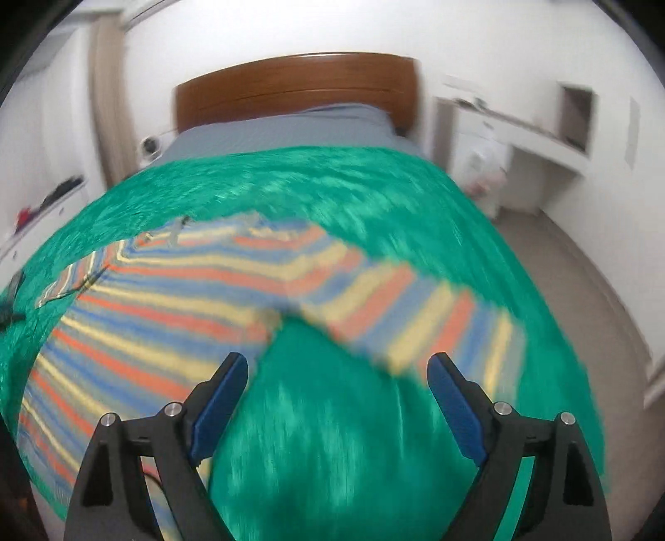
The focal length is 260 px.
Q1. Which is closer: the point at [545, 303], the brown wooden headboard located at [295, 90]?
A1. The point at [545, 303] is closer.

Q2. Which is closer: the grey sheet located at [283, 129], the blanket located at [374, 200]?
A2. The blanket is closer.

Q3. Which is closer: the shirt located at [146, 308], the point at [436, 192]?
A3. The shirt located at [146, 308] is closer.

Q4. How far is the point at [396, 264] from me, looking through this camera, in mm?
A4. About 312 mm.

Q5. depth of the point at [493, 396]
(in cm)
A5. 17.5 cm, roughly.

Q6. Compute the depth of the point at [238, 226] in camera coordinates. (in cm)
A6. Around 40.3 cm.

